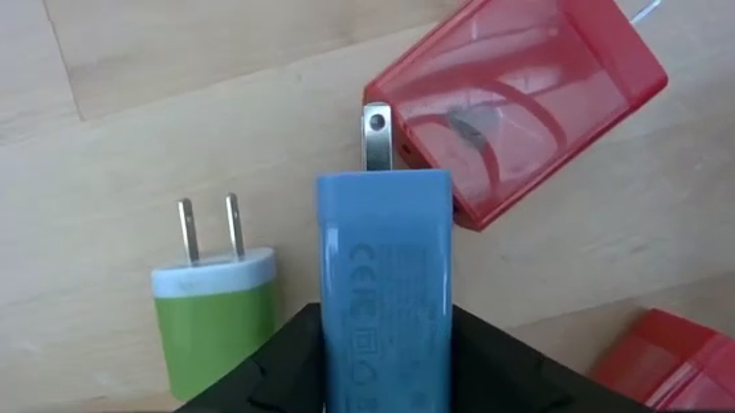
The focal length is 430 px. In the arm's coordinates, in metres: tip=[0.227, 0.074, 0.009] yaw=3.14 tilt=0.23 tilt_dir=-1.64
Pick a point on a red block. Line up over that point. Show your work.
Red block: pixel (514, 98)
Going straight down, the gripper lands at: (378, 317)
Error right in the image ~ 0.029 m
Error up in the image ~ 0.052 m
Image right, in the arm's axes = (cos(yaw), sin(yaw)) = (cos(3.14), sin(3.14)) = (-1.000, 0.002)
Image up, in the arm's axes = (-sin(yaw), cos(yaw)) = (-0.002, -1.000)
Move = error right * image right + error up * image up = 0.029 * (-1.000, 0.002) + 0.052 * (-0.002, -1.000) = (-0.029, -0.052) m
New position = tip + move = (0.227, 0.074) + (-0.029, -0.052) = (0.198, 0.022) m
Distance to move = sqrt((-0.029)**2 + (-0.052)**2) = 0.060 m
Lined up to begin with (within 0.02 m)? 0.060 >= 0.02, so no
